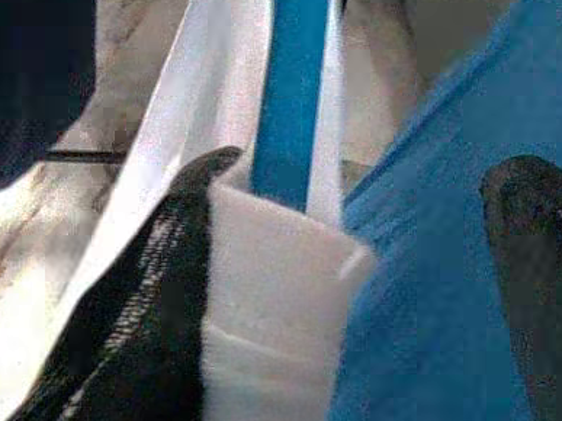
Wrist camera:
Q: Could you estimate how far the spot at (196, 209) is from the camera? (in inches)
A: 2.8 in
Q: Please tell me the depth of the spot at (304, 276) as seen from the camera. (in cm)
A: 7.3 cm
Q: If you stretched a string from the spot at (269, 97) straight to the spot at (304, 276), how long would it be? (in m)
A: 0.037 m
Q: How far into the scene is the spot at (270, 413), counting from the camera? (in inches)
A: 2.7 in
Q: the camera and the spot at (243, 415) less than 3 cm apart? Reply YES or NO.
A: NO
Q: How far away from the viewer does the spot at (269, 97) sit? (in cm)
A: 9.8 cm
